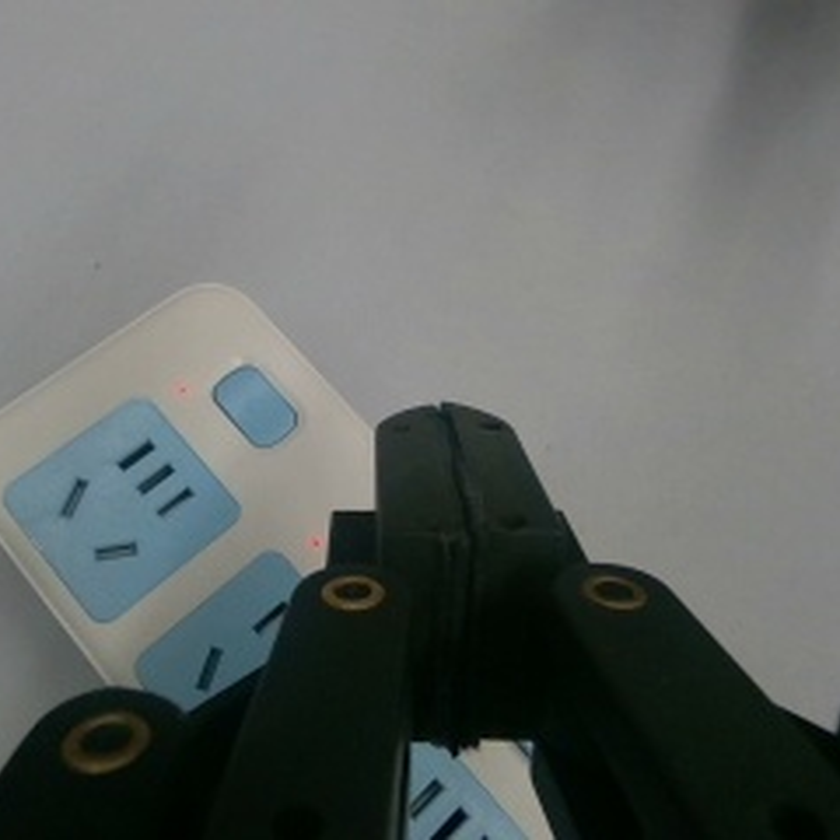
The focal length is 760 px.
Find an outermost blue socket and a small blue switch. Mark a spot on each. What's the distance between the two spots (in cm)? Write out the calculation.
Outermost blue socket: at (120, 509), depth ≈ 14.8 cm
Small blue switch: at (257, 404), depth ≈ 16.0 cm
Offset in the image plane ≈ 3.2 cm
Depth offset = 16.0 − 14.8 = 1.2 cm
Total distance = √(offset in the image plane² + depth offset²) = √(3.2² + 1.2²) = 3.4 cm
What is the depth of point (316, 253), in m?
0.209
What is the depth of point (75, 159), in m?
0.211
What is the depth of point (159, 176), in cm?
21.2
